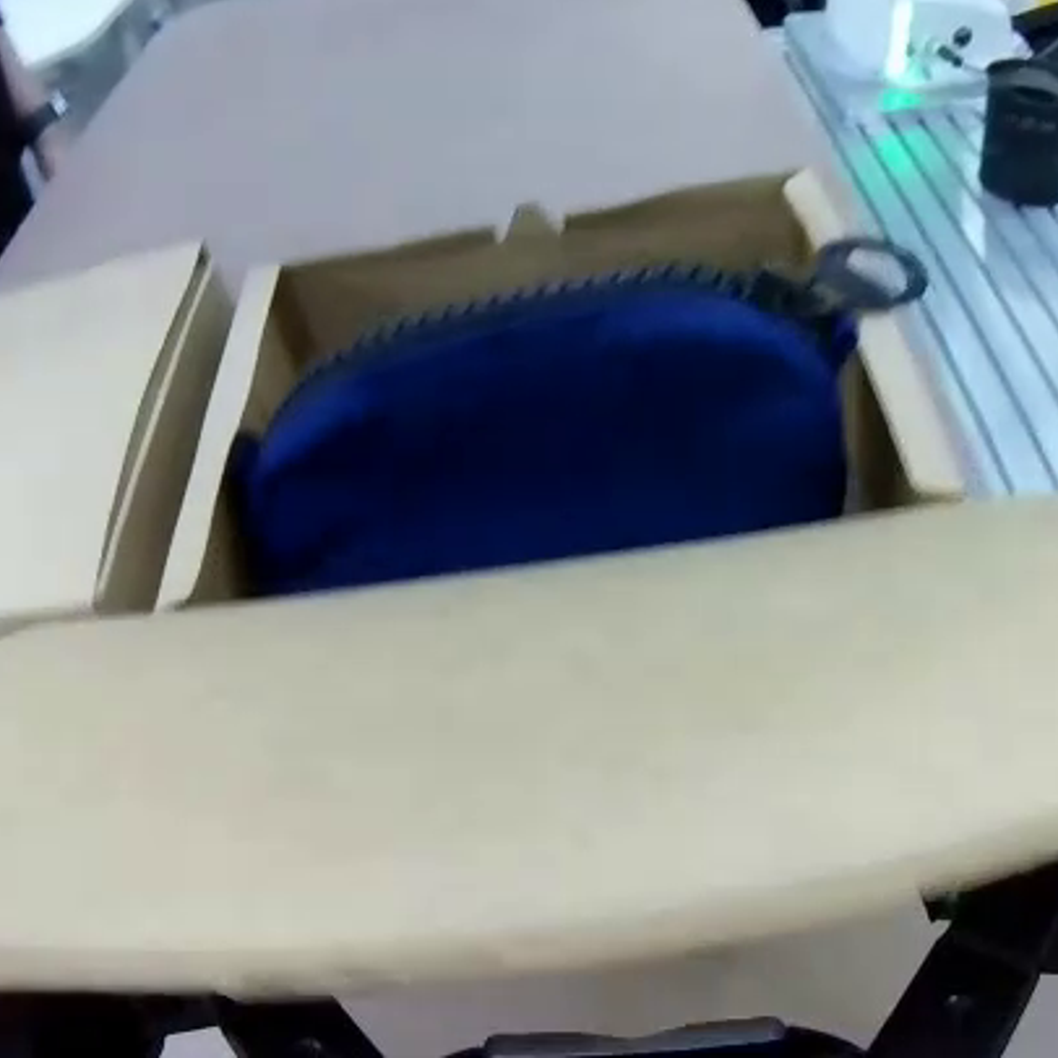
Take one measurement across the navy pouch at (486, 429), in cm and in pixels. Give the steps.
Actual size: about 20.4 cm
Endpoints: (234, 465), (838, 380)
Apparent size = sqrt((838 - 234)^2 + (465 - 380)^2) = 610 px
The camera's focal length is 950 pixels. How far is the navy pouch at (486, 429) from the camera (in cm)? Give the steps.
Distance = focal length * actual size / apparent size = 950 * 20.4 / 610 = 31.8 cm
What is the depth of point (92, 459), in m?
0.311
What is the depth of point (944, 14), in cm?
77.5
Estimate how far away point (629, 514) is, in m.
0.305
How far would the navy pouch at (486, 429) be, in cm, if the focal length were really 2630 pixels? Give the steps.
Distance = focal length * actual size / apparent size = 2630 * 20.4 / 610 = 88.0 cm
